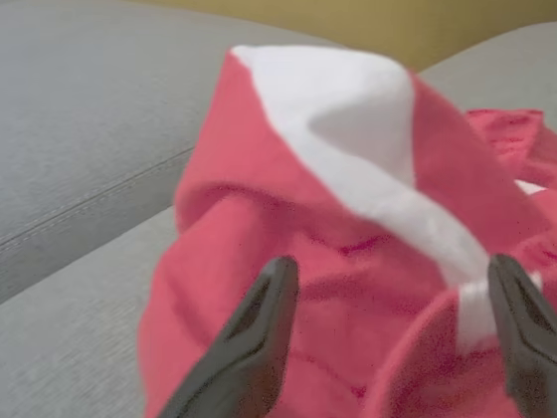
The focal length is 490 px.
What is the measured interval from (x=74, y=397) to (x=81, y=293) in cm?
7.0

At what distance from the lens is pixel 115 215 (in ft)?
1.42

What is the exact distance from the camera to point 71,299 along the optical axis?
9.75 inches

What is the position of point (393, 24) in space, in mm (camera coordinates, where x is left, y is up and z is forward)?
(-136, 220, 574)

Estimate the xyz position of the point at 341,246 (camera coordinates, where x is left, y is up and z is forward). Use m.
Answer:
(-0.015, -0.009, 0.112)

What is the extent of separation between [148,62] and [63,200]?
234mm

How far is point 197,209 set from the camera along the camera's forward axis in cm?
14.2

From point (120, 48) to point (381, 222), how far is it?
0.63 meters

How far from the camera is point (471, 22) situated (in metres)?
0.55

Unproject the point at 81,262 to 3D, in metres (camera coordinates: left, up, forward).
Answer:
(0.100, -0.028, 0.279)

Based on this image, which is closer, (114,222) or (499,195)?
(499,195)

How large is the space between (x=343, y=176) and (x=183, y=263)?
4.7 centimetres

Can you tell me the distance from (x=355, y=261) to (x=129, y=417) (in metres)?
0.11

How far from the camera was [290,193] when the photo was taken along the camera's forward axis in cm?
11.0

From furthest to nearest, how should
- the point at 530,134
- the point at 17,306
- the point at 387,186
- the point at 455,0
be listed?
the point at 455,0, the point at 17,306, the point at 530,134, the point at 387,186

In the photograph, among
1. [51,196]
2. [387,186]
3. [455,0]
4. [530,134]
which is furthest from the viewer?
[455,0]

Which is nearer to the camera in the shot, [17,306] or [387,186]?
[387,186]

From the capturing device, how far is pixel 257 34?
664mm

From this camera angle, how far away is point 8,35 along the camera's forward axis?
86.4 centimetres

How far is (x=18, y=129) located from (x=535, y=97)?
448 mm

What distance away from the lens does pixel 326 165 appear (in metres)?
0.11

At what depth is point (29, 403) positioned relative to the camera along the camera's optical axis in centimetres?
19.4

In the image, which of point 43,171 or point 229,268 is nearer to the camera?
point 229,268
